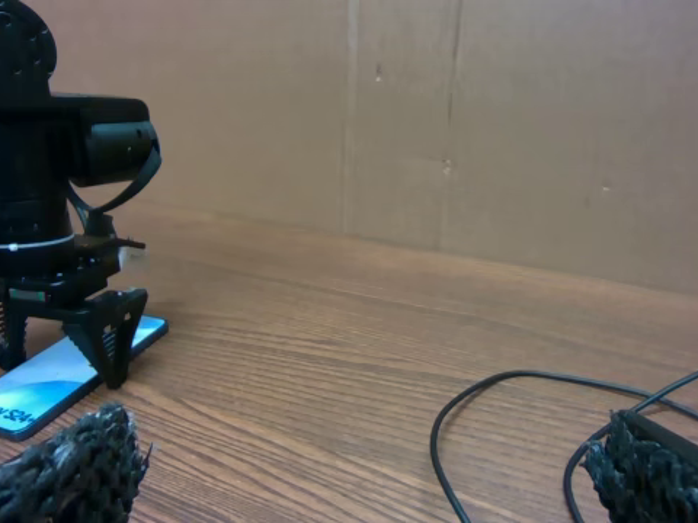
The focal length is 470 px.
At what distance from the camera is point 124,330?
39.4 cm

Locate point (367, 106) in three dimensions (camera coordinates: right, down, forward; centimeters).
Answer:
(2.5, -20.3, 61.7)

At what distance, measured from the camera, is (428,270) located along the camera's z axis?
59.1 centimetres

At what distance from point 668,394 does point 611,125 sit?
0.29m

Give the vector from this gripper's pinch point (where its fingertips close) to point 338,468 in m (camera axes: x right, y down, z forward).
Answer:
(-0.013, 0.106, 0.227)

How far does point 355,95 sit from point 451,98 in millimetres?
128

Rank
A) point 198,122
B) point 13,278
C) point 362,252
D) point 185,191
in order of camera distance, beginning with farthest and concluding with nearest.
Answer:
1. point 185,191
2. point 198,122
3. point 362,252
4. point 13,278

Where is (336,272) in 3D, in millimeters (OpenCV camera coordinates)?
(-14, 14, 590)

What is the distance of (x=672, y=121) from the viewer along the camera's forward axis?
47.9cm

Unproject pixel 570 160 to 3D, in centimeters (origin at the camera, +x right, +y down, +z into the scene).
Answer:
(26.0, -11.8, 53.6)

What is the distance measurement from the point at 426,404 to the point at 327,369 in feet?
0.31

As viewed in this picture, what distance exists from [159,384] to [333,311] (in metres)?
0.18

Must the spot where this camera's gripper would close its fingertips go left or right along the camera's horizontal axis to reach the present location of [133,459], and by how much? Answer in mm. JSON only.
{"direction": "left", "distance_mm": 48}

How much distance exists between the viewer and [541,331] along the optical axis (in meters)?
0.47

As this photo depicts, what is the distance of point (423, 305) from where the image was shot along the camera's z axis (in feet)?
1.69

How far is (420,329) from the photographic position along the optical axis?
1.550ft

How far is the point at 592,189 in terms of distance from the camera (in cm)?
53.6

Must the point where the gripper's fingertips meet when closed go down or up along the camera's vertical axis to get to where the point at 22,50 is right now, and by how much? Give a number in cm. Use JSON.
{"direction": "up", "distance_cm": 16.9}

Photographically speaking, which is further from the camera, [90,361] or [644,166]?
[644,166]

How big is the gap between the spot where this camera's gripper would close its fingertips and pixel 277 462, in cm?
26.1

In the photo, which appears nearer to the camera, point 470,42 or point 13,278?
point 13,278

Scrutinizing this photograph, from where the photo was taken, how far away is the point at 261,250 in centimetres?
65.3

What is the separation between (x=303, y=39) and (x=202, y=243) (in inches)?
12.11

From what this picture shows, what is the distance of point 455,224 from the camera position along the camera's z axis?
24.56 inches

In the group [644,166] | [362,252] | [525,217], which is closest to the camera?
[644,166]

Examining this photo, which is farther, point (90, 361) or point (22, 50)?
point (90, 361)

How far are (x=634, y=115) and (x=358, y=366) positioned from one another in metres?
0.40
